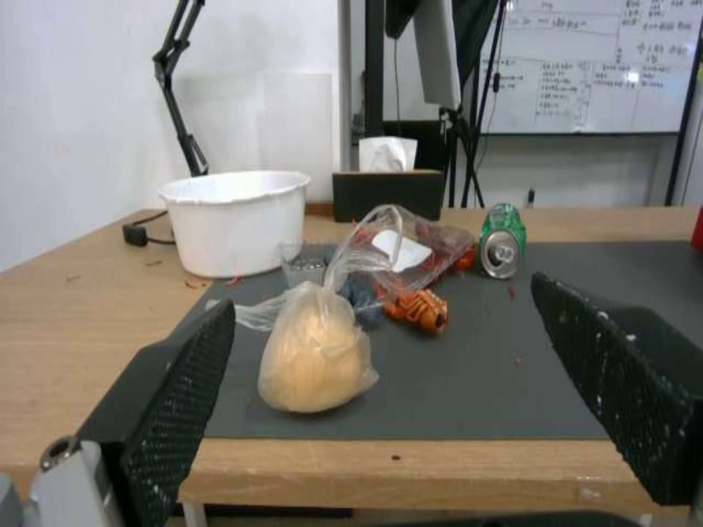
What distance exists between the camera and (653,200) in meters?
2.79

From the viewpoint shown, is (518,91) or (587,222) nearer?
(587,222)

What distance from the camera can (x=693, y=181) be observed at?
2.48m

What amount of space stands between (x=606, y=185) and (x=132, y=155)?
3187mm

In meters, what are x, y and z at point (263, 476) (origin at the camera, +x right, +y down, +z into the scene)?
(-0.057, 0.105, 0.239)

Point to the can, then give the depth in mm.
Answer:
(501, 241), 487 mm

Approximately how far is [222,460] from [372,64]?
83.8cm

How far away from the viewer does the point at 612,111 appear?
240.8 centimetres

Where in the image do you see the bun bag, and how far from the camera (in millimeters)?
[315,352], 262 millimeters

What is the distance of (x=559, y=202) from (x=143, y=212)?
2.91m

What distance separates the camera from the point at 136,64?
800 mm

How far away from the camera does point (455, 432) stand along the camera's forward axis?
26.4cm

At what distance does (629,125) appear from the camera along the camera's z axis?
2.43 meters

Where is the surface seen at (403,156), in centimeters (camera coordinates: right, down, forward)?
(11.7, -18.2, 77.3)

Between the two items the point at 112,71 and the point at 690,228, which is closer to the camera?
the point at 690,228

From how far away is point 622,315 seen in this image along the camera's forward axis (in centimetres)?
8.7

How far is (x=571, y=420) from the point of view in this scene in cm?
27.0

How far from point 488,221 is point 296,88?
45.4 cm

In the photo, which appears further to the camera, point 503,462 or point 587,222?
point 587,222
